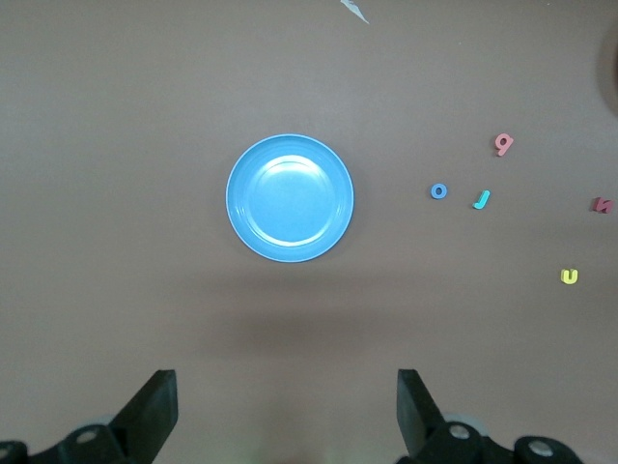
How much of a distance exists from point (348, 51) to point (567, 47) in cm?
33.9

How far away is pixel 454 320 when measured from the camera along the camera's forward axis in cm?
63.1

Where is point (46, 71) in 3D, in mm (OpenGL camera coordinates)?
(-406, 252, -567)

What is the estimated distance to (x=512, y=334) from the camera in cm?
63.6

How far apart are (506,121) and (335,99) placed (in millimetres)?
273

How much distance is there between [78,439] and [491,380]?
68.9 cm

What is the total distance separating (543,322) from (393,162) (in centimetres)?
37.6

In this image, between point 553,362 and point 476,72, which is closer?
point 476,72

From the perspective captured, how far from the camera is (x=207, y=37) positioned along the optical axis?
564 mm

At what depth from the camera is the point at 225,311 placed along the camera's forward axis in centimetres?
62.4

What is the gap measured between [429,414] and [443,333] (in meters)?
0.56

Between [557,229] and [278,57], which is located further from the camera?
[557,229]

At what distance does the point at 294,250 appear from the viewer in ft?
1.95

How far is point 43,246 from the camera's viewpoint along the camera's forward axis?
605mm

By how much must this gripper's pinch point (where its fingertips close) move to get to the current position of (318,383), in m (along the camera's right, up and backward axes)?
(0.021, -0.190, -0.478)

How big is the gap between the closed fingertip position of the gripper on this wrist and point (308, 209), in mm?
445

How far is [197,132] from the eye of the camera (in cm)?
58.3

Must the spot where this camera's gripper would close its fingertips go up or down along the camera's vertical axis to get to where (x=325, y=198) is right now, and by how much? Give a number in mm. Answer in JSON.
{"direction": "up", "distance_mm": 122}

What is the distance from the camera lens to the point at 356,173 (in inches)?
23.48

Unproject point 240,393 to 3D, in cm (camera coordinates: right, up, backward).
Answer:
(-12.3, -27.2, -64.3)

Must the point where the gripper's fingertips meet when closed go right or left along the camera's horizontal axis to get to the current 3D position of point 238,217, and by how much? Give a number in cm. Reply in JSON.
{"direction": "left", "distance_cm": 10.6}

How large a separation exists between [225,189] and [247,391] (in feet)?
1.14

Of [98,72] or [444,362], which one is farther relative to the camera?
[444,362]

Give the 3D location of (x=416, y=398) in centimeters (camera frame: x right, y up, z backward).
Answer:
(3.5, -5.4, -12.4)

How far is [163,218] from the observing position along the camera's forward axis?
0.60 meters
